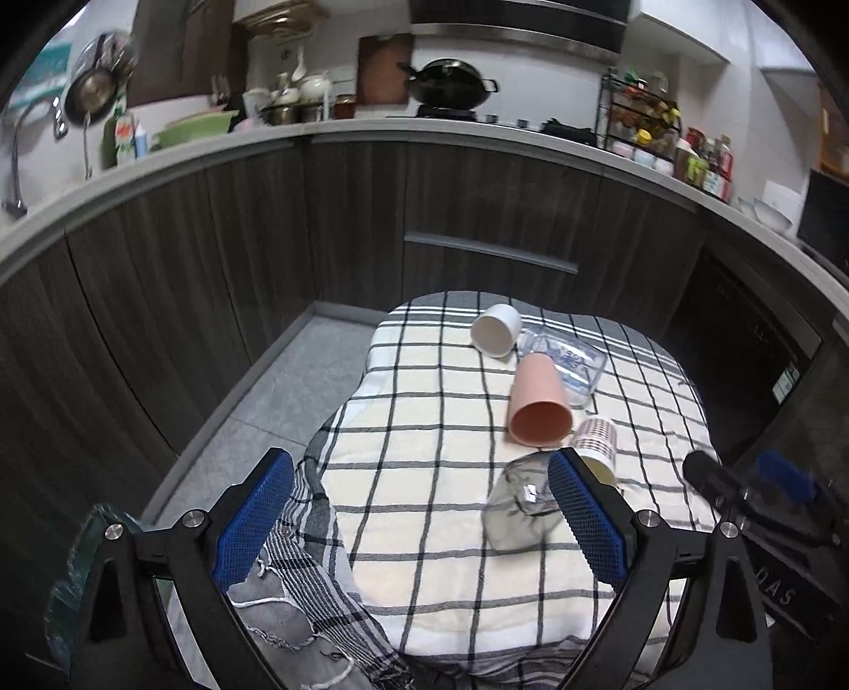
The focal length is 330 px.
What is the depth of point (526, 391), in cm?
35.6
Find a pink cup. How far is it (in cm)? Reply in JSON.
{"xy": [544, 430], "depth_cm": 36.9}
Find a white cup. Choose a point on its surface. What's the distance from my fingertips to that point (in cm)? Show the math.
Where the fingertips would meet: at (420, 444), depth ≈ 13.1 cm
White cup: at (496, 329), depth ≈ 46.7 cm
Forward = object depth - fingertip depth = 46.7 - 13.1 = 33.6 cm
Right of the fingertips ≈ 11.1 cm
Down from the fingertips ≈ -7.9 cm
Distance = √(forward² + right² + down²) = √(33.6² + 11.1² + (-7.9)²) = 36.3 cm
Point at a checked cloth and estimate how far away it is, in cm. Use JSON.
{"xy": [378, 544], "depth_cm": 26.9}
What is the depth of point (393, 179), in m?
0.947
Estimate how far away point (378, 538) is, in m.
0.275
